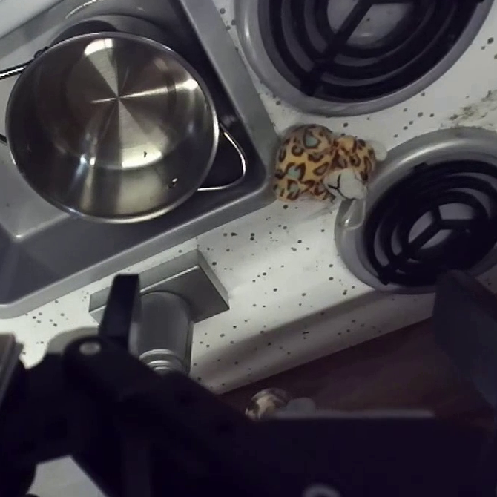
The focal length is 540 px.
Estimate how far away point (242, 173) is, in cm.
35.7
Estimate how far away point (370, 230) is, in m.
0.370
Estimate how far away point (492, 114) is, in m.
0.337
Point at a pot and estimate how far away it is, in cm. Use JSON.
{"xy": [112, 127], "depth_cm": 35.1}
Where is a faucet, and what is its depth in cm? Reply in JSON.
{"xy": [166, 334], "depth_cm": 37.5}
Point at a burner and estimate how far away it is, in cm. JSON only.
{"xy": [439, 218], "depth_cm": 36.6}
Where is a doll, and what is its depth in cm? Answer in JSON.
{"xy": [313, 162], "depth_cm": 32.5}
